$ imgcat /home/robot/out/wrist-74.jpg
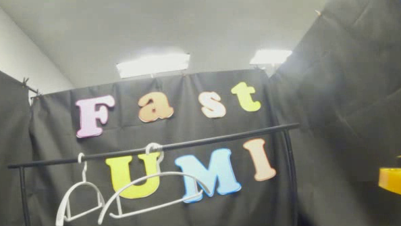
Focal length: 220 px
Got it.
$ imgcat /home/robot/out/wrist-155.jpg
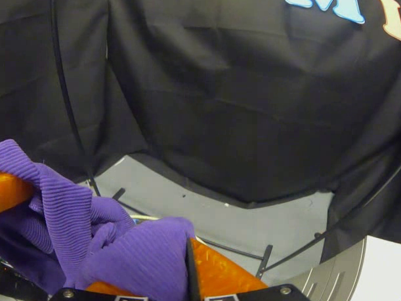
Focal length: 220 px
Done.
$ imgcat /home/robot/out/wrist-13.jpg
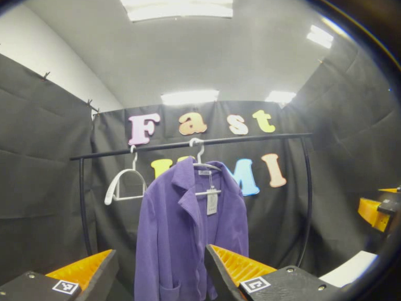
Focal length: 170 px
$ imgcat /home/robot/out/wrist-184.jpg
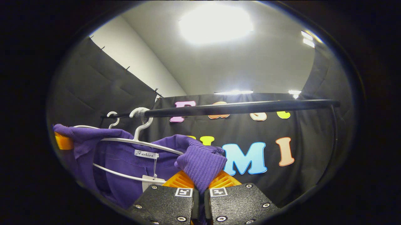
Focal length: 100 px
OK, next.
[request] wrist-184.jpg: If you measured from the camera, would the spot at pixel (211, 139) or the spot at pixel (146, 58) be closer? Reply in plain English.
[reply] The spot at pixel (211, 139) is the nearer one.
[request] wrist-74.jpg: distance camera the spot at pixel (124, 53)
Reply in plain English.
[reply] Roughly 2.85 metres.
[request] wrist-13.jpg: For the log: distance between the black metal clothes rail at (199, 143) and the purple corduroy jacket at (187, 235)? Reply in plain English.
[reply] About 0.34 metres.
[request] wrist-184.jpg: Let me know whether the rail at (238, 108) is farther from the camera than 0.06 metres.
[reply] yes
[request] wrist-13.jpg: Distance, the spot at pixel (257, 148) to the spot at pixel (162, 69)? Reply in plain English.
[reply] Estimated: 2.07 metres.
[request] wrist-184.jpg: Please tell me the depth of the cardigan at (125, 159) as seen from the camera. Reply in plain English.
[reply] The depth is 0.16 metres.
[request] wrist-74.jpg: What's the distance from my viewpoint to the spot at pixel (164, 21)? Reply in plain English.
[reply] Its depth is about 2.42 metres.
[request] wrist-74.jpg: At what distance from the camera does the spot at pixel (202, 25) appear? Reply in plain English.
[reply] Looks like 2.60 metres.
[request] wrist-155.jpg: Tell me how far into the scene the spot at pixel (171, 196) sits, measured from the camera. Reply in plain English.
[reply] It's roughly 1.12 metres from the lens.
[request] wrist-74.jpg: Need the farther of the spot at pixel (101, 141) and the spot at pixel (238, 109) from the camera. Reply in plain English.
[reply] It's the spot at pixel (238, 109).
